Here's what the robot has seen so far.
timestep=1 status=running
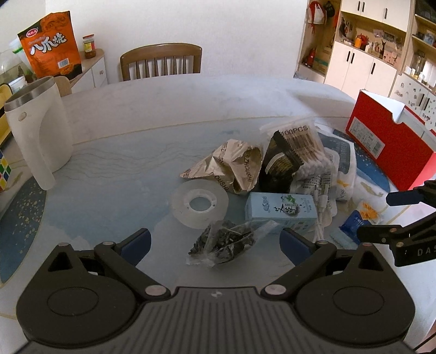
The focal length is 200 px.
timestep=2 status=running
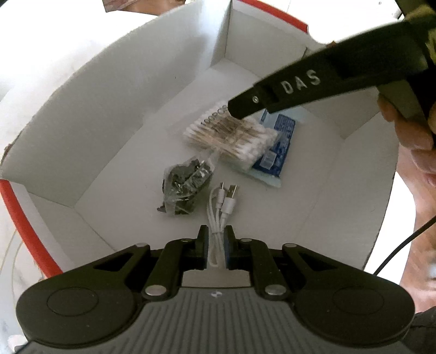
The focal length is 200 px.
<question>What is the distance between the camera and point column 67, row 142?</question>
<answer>14.2 cm</answer>
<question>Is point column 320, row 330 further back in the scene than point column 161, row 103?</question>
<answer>No</answer>
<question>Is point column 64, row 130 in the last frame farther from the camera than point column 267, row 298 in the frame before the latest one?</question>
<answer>Yes</answer>
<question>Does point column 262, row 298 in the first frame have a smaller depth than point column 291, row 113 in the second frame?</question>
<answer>Yes</answer>
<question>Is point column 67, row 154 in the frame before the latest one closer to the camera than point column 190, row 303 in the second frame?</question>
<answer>No</answer>
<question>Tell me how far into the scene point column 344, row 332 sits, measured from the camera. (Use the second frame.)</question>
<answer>3.5 cm</answer>
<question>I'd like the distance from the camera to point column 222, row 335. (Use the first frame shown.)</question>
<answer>4.2 cm</answer>
